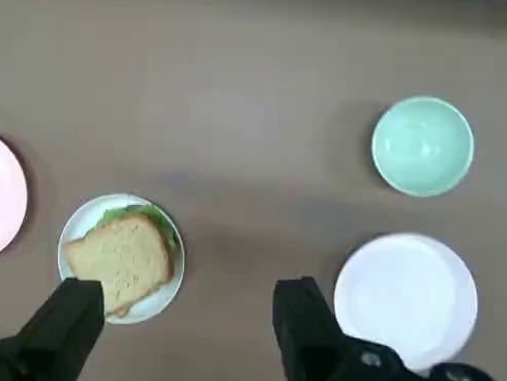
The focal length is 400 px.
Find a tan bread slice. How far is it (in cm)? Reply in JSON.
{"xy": [122, 254], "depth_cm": 51.4}
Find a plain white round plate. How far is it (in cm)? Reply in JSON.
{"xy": [405, 289], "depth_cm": 54.0}
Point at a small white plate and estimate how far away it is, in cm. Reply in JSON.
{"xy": [90, 212], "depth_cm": 57.7}
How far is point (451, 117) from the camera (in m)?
0.498
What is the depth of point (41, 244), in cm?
59.9
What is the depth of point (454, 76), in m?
0.530
